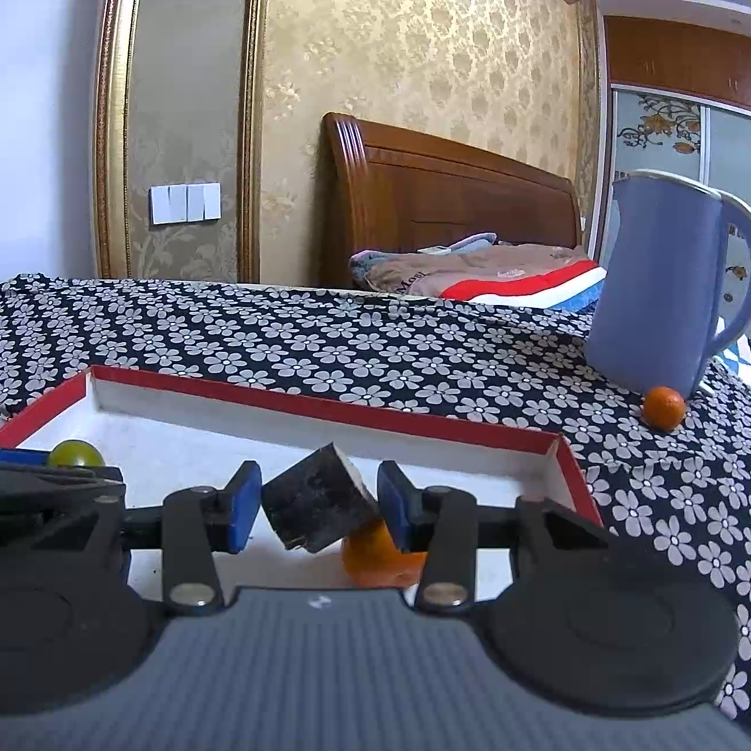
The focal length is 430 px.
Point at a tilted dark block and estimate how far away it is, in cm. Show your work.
Location: (317, 501)
Opposite edges: (273, 530), (360, 477)
Apparent size = √((360 − 273)² + (530 − 477)²) = 102 px
True size ≈ 3.4 cm
Depth = focal length × true size ÷ apparent size = 430 × 3.4 ÷ 102 = 14.3 cm
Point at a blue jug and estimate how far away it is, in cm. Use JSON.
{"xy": [666, 283], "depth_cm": 32.9}
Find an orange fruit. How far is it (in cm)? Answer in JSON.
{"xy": [375, 552], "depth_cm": 13.4}
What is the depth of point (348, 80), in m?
1.11
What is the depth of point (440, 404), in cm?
32.9
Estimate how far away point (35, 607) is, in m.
0.04
